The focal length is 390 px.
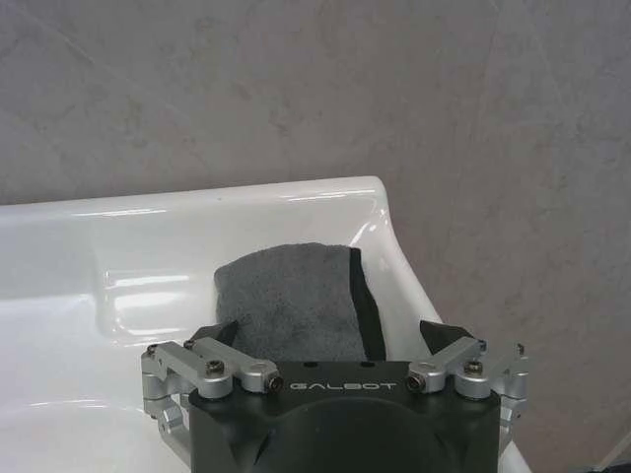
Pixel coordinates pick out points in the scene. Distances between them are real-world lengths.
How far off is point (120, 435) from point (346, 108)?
0.256m

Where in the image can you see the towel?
(296, 301)

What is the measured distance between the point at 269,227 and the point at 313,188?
44mm

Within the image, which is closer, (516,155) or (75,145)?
(75,145)

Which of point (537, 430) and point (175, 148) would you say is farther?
point (537, 430)

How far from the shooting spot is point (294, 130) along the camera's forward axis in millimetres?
281

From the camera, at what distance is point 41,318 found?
0.275 m

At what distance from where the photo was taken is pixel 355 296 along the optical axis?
0.734 feet

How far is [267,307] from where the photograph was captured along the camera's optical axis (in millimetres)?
220

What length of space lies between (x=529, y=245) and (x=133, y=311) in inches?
15.01

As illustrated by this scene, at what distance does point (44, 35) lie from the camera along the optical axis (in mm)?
220

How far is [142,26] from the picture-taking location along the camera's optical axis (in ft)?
0.743

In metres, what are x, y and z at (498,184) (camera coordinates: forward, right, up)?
(0.347, 0.171, 0.049)

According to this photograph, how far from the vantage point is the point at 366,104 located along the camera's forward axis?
28.1 centimetres

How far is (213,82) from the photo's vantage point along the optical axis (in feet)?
0.826

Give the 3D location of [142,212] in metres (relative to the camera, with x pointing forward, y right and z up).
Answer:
(0.271, -0.118, 0.019)

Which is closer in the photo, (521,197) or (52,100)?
(52,100)

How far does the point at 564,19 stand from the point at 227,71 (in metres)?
0.243
